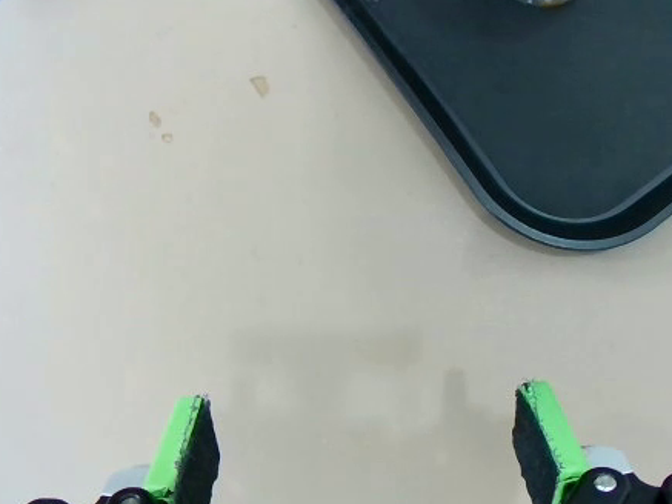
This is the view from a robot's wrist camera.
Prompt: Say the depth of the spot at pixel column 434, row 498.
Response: About 0.234 m.

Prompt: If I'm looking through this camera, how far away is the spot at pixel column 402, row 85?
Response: That's 0.249 m.

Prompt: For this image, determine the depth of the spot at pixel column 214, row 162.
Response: I'd say 0.269 m.

